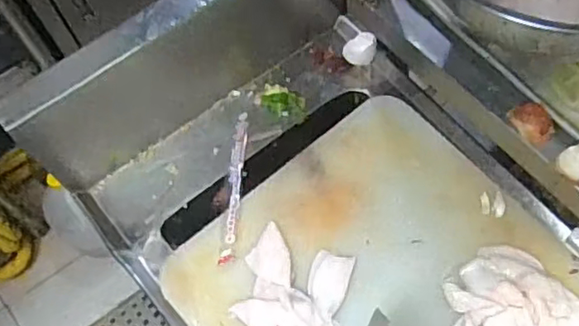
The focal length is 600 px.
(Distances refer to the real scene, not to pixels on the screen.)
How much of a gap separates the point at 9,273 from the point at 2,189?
21.7 centimetres

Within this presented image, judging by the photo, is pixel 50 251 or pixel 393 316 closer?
pixel 393 316

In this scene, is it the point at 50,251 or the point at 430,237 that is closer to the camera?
the point at 430,237

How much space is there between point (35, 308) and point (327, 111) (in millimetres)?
1034

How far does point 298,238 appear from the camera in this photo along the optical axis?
2.062 feet

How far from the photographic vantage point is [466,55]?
2.064 feet

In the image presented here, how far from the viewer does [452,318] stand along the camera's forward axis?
57.6cm

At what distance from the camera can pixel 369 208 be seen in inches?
25.04

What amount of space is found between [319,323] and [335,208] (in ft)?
0.418

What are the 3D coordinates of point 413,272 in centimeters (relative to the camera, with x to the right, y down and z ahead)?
(13.1, 11.5, 60.3)

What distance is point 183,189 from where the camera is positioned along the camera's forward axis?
706mm

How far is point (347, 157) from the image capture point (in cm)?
66.5

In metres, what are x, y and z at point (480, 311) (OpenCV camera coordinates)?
(0.188, 0.145, 0.551)

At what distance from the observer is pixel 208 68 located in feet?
2.510

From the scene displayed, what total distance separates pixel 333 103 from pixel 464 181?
197mm

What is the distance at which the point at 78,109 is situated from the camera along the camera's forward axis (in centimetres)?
67.7

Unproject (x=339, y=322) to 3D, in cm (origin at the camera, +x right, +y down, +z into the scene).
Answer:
(5.1, 16.0, 58.3)

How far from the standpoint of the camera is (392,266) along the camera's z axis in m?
0.608

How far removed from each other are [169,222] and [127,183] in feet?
0.228

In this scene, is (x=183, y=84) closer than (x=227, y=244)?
No

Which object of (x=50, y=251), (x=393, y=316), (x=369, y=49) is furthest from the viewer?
(x=50, y=251)

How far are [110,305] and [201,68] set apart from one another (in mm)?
860

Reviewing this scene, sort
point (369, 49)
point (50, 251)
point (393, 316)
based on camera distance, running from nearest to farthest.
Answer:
point (393, 316) < point (369, 49) < point (50, 251)
